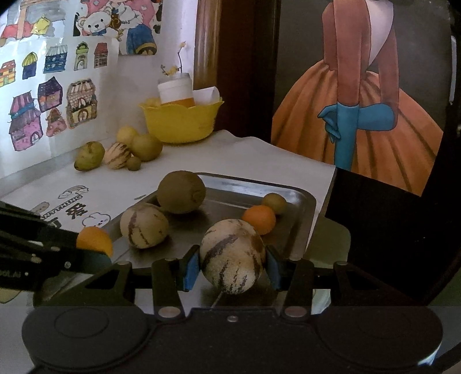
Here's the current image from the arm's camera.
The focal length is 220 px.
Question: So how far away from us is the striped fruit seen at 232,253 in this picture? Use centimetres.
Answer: ~11.9 cm

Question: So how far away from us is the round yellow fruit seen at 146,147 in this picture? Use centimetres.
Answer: ~37.4 cm

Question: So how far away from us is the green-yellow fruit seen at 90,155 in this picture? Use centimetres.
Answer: ~33.9 cm

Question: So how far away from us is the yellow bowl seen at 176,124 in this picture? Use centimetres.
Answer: ~42.8 cm

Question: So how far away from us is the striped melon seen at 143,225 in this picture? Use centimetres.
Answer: ~18.6 cm

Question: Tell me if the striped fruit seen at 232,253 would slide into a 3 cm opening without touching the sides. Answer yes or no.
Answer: no

